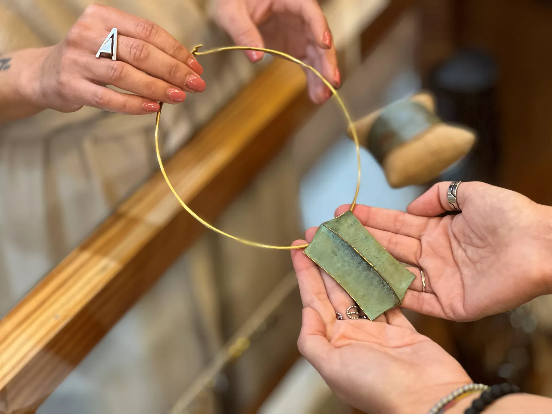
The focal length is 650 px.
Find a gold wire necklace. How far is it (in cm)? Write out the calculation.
Position in the image: (334, 234)
Opposite edges: (193, 51), (391, 307)
Apparent size = √((391 − 193)² + (307 − 51)²) = 324 px
Actual size ≈ 20.5 cm
Depth = focal length × actual size / apparent size = 650 × 20.5 / 324 = 41.1 cm
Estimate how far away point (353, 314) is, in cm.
40.5
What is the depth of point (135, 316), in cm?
46.9
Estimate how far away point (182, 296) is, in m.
0.507
